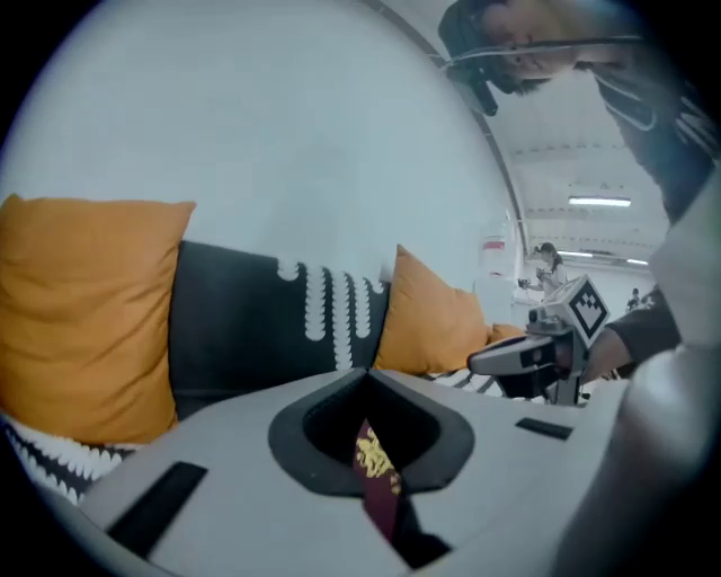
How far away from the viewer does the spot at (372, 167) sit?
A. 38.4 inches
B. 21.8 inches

B

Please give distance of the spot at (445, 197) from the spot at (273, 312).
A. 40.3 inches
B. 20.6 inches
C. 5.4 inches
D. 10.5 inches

A

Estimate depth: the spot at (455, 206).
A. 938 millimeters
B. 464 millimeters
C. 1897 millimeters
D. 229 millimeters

A

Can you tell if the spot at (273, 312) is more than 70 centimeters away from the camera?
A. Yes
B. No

B

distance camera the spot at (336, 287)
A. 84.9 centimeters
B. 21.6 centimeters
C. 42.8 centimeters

C

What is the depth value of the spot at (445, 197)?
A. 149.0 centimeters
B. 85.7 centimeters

B

